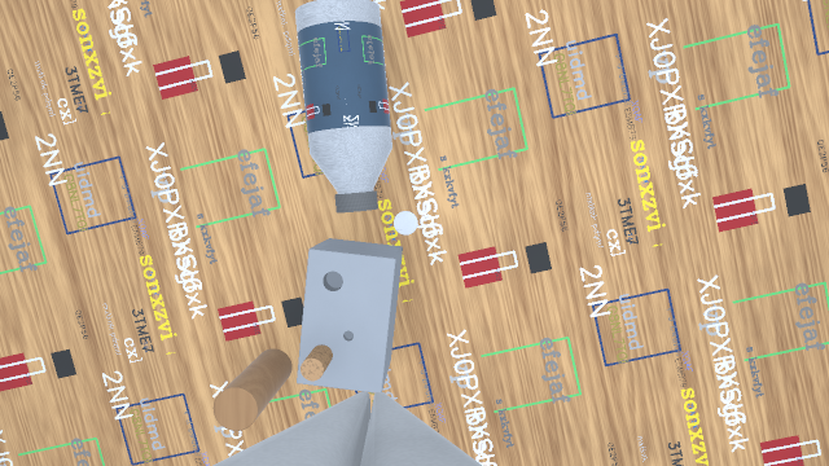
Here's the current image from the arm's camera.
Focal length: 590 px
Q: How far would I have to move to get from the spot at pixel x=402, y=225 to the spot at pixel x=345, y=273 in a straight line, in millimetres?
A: 81
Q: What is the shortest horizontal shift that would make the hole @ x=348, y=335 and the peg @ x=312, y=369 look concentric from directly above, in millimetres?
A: 22
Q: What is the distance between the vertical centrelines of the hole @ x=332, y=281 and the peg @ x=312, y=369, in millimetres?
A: 50
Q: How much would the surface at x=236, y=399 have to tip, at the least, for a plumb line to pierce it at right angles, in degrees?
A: 0
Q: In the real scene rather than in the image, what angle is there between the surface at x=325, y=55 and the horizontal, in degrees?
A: 13
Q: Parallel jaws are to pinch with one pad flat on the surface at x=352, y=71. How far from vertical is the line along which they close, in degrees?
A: 20
